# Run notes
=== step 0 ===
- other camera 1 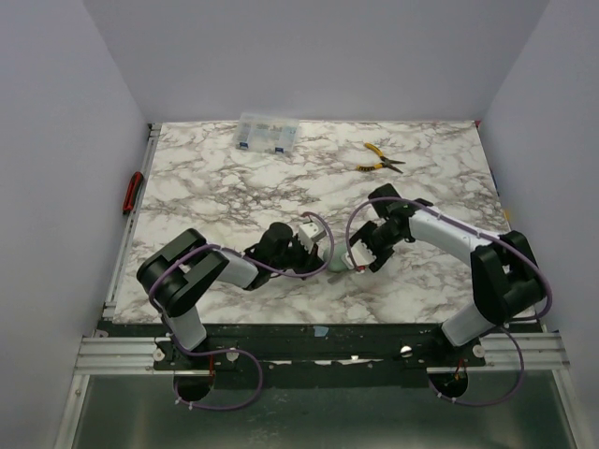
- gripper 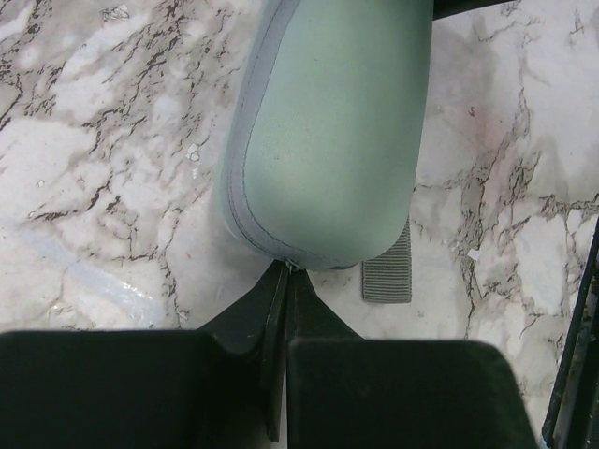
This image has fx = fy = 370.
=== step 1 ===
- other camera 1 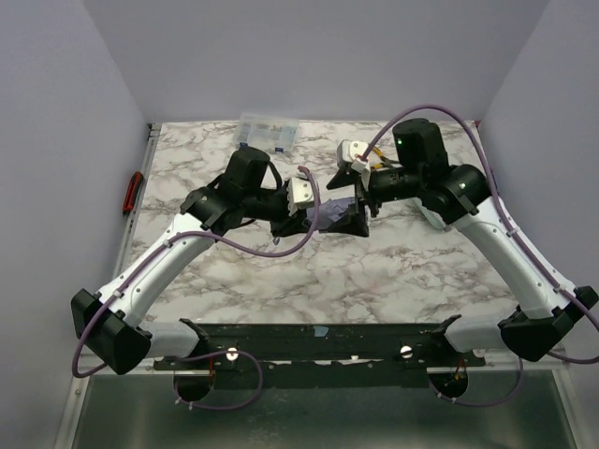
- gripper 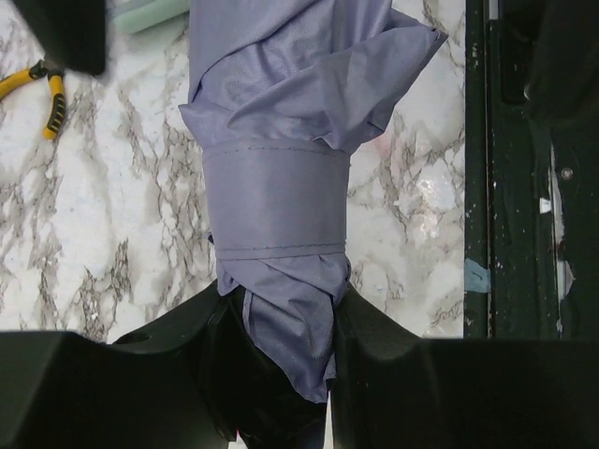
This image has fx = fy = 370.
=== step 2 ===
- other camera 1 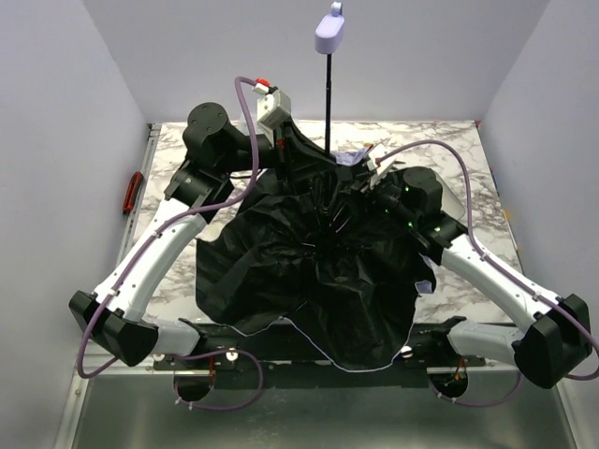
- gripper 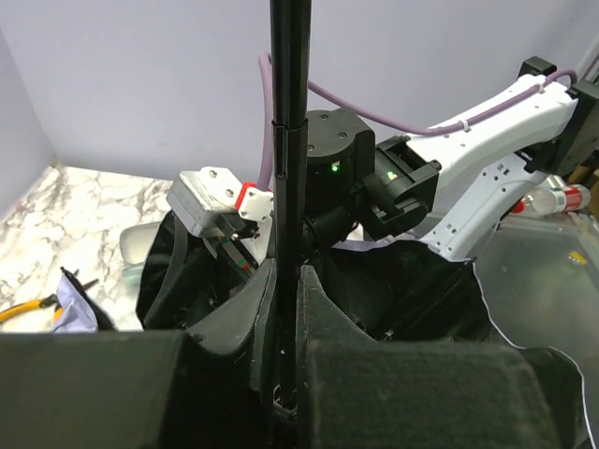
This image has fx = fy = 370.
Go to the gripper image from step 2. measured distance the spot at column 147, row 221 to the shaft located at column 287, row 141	725 mm
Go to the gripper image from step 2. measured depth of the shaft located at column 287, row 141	93 mm
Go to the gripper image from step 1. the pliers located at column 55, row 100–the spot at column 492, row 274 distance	551 mm
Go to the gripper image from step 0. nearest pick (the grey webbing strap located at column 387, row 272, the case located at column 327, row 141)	the case
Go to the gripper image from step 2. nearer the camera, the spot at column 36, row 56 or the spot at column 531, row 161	the spot at column 531, row 161
